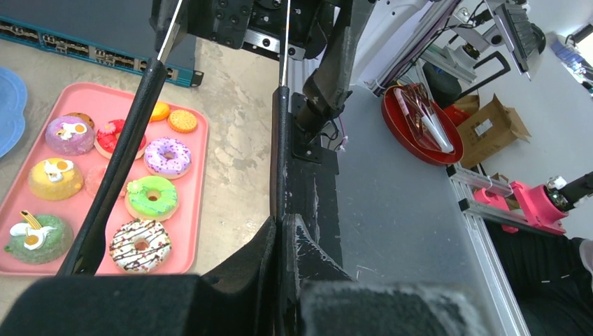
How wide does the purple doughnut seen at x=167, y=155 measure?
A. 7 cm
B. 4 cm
A.

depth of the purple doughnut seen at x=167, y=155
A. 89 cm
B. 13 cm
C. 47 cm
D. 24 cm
C.

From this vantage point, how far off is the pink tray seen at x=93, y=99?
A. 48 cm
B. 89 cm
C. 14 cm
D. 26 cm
A.

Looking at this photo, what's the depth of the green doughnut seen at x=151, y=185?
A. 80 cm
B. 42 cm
B.

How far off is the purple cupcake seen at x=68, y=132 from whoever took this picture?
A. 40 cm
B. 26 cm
A.

